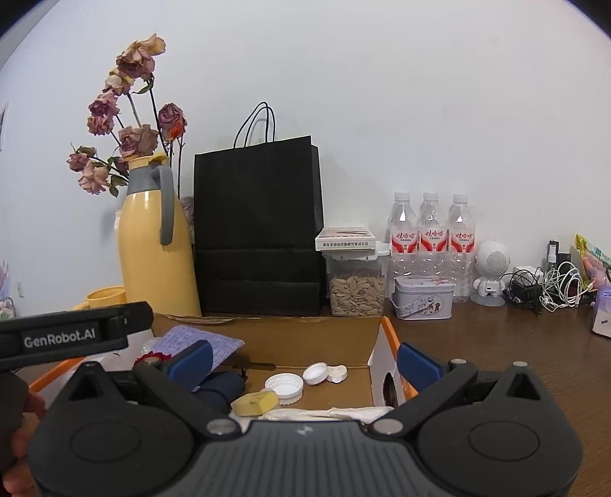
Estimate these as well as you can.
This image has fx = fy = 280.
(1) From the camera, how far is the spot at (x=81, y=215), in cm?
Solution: ~72.6cm
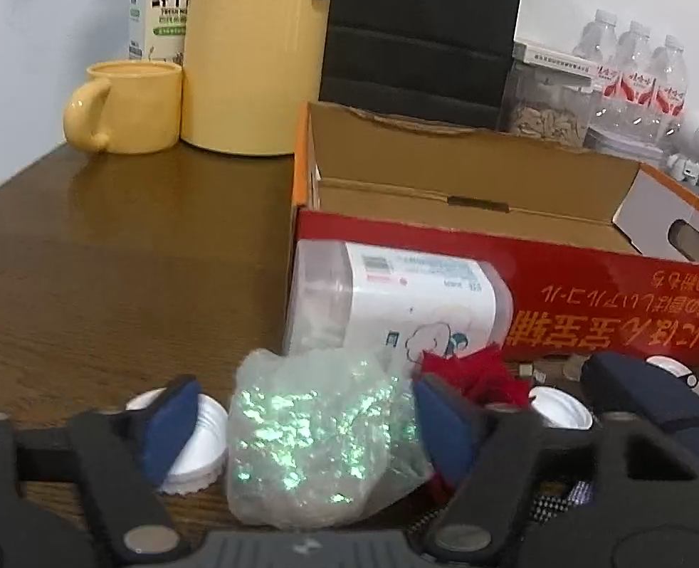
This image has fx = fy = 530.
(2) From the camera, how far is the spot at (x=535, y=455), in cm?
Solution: ~8.5cm
